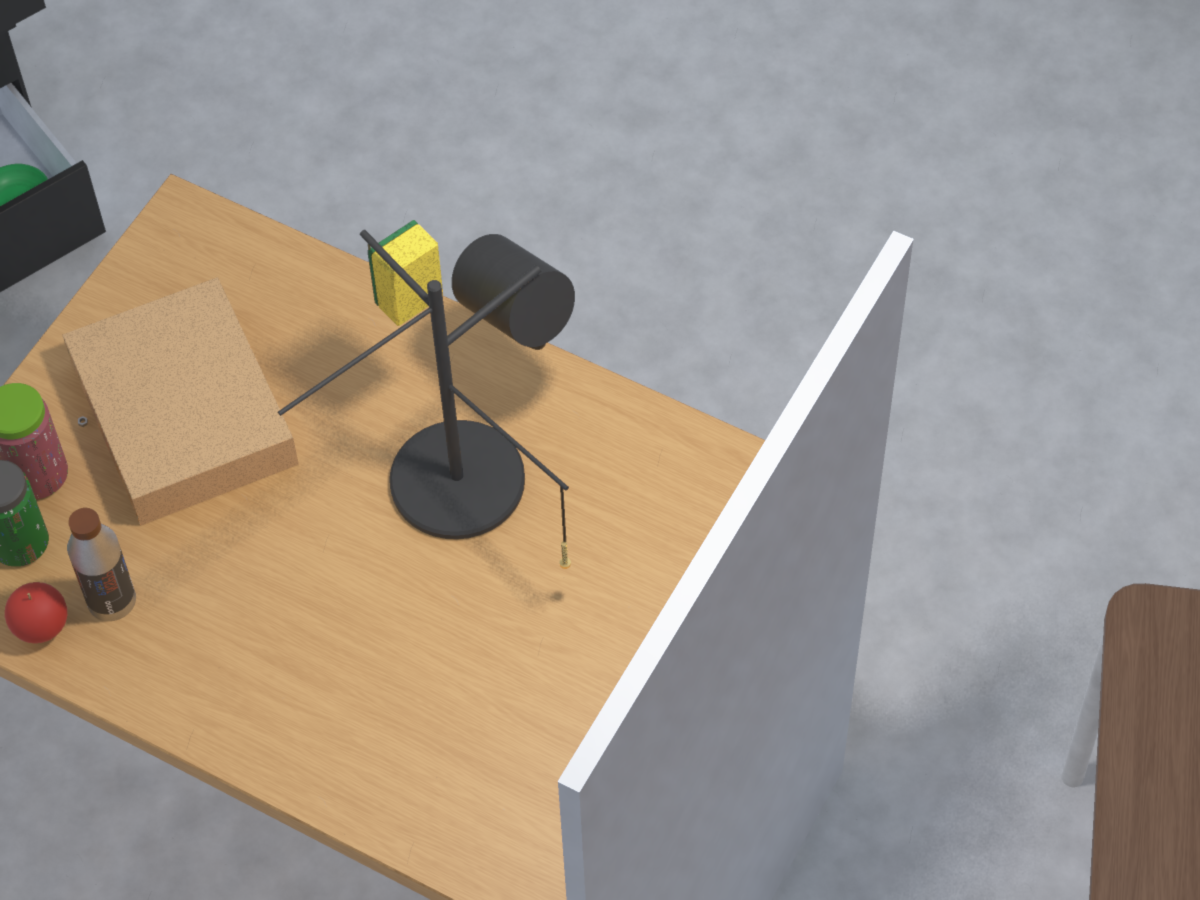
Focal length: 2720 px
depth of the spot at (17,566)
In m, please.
2.80 m
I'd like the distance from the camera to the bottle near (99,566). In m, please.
2.68 m
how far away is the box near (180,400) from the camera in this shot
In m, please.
2.85 m
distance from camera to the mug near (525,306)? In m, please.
2.68 m
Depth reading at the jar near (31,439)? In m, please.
2.76 m
